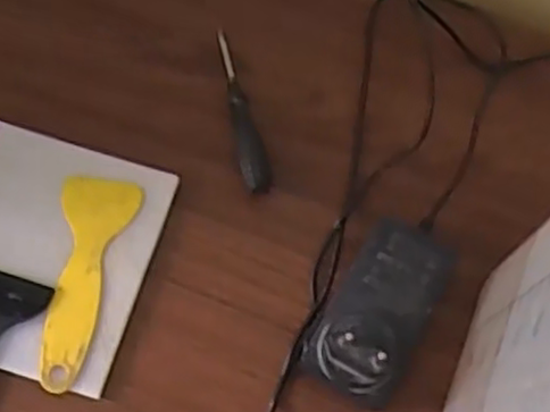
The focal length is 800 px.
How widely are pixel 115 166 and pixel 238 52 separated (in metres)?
0.108

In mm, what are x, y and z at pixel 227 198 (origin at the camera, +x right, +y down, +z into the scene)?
(-28, -5, 482)

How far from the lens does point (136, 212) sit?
476mm

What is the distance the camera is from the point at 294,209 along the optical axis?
1.588ft

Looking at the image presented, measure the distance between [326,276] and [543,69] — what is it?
0.187 metres

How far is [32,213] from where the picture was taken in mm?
468

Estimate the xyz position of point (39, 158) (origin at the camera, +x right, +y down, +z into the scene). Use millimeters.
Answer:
(-140, -28, 476)

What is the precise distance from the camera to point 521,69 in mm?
501

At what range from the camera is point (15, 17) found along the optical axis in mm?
515

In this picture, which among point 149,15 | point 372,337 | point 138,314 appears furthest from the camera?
point 149,15

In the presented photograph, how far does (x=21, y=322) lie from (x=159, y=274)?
0.270 ft

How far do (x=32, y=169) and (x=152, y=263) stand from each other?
0.299 ft

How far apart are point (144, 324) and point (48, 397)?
66mm

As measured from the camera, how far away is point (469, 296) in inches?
18.50

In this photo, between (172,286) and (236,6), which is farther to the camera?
(236,6)

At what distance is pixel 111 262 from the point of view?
0.467 meters

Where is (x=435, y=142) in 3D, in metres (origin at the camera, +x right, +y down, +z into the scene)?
(0.097, -0.038, 0.486)

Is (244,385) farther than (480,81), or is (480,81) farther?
(480,81)

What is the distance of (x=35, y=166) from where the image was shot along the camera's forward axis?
475 mm

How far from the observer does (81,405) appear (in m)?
0.443

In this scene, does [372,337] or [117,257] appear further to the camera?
[117,257]

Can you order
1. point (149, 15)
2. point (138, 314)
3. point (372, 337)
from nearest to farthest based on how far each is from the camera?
point (372, 337) → point (138, 314) → point (149, 15)

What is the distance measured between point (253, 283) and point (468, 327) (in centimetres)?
12.6
